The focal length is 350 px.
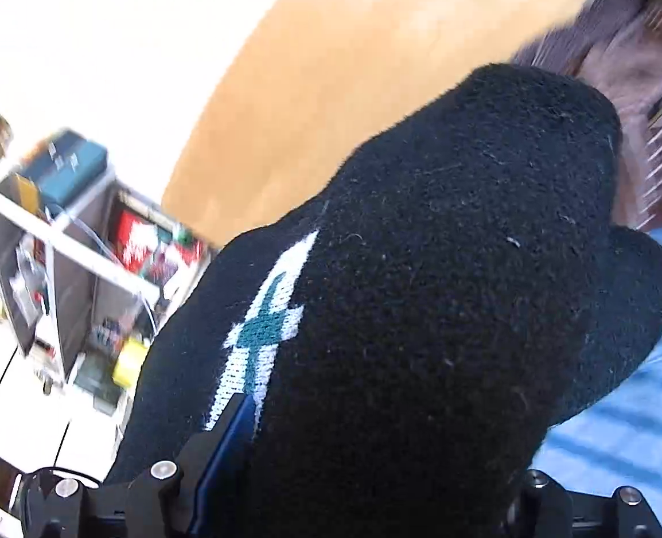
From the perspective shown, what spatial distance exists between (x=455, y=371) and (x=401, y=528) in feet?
0.144

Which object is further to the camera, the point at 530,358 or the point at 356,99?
the point at 356,99

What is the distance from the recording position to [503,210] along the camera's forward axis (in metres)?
0.099

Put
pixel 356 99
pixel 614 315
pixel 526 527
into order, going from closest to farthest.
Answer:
pixel 526 527
pixel 614 315
pixel 356 99

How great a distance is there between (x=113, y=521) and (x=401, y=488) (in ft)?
0.250

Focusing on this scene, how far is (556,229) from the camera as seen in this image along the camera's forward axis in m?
0.091

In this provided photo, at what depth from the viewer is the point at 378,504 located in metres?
0.075

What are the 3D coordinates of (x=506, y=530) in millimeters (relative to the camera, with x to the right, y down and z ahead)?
(44, 64, 62)

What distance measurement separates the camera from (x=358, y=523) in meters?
0.074

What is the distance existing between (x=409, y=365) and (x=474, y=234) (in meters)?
0.043

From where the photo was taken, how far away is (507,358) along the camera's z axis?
0.081 meters

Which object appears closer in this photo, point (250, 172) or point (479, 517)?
point (479, 517)

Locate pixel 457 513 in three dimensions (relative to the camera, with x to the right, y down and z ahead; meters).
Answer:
(0.032, 0.061, 0.069)

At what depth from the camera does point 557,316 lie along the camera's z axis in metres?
0.083

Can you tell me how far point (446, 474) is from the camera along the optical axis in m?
0.073

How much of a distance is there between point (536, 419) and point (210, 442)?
0.093 meters

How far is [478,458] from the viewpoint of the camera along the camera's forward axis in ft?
0.240

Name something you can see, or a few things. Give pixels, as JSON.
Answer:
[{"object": "orange wall", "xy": [374, 54]}, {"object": "cluttered white shelf", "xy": [58, 266]}]
